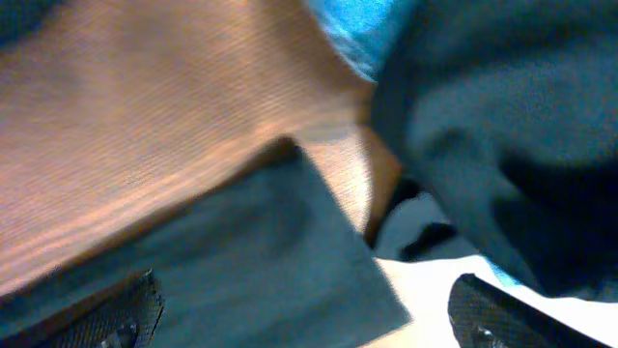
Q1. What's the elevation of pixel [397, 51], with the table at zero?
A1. Approximately 56 mm.

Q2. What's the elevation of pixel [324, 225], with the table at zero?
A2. Approximately 0 mm.

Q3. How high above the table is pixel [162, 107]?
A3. Approximately 0 mm.

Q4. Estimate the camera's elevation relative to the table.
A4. Approximately 163 mm.

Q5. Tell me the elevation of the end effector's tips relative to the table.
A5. Approximately 88 mm.

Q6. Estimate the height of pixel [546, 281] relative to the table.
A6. Approximately 87 mm.

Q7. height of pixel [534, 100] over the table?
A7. Approximately 76 mm.

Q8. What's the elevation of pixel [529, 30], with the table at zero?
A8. Approximately 76 mm.

